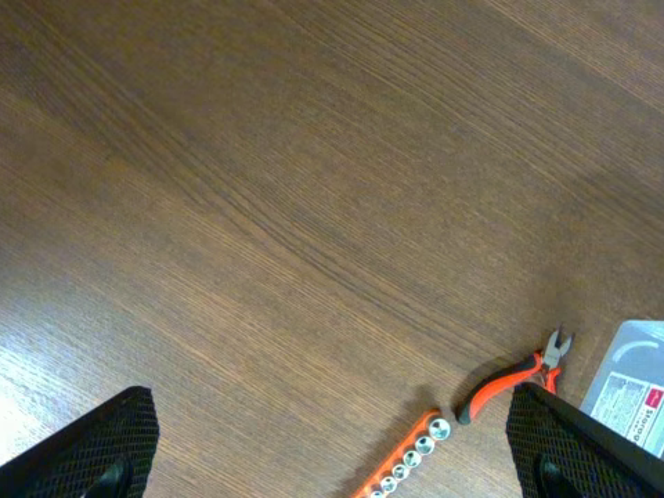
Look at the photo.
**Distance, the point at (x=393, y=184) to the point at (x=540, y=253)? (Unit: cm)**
Around 13.4 cm.

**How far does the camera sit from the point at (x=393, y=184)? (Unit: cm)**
About 37.2 cm from the camera.

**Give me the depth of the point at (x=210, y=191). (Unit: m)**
I'd say 0.369 m.

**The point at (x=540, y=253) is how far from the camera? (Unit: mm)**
It's 369 mm away.

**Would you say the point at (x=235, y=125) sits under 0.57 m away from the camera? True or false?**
True.

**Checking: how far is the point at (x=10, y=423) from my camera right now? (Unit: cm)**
35.3 cm.

